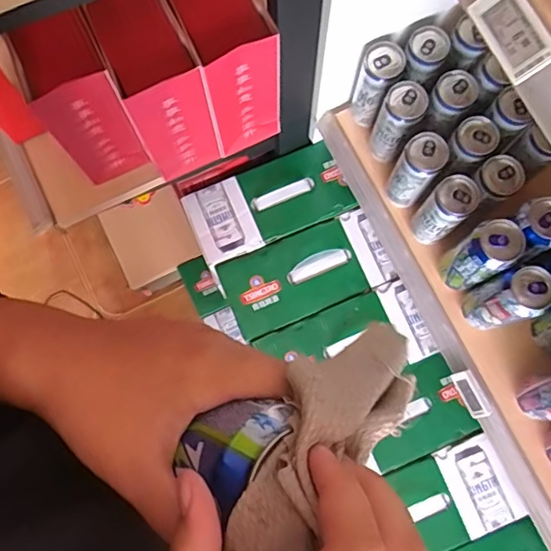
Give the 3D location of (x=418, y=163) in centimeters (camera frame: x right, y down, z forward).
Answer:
(18.8, -14.7, 71.8)

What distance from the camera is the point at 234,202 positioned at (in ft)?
3.174

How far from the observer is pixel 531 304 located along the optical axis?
658mm

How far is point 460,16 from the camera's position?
0.763 m

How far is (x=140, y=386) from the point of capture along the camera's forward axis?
0.257 metres

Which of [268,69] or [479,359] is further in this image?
[479,359]

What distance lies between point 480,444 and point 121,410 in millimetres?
766

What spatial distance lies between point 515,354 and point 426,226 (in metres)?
0.234

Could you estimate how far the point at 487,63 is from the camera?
2.479ft

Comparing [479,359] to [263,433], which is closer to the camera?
[263,433]

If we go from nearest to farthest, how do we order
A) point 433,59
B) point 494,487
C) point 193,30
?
point 193,30 < point 433,59 < point 494,487

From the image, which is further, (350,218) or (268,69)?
(350,218)

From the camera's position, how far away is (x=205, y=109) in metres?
0.724

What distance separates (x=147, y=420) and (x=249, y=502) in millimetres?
65

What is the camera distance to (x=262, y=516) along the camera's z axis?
0.714 feet

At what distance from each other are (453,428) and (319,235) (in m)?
0.389

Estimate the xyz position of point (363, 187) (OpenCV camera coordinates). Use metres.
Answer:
(0.145, -0.145, 0.897)

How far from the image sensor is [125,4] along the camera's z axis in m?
0.734

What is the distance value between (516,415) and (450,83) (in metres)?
0.477

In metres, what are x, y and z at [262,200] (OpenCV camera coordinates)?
(-0.023, -0.133, 0.968)

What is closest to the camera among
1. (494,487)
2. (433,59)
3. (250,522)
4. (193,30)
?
(250,522)

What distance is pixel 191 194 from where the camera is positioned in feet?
3.218

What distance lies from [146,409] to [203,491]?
0.185ft
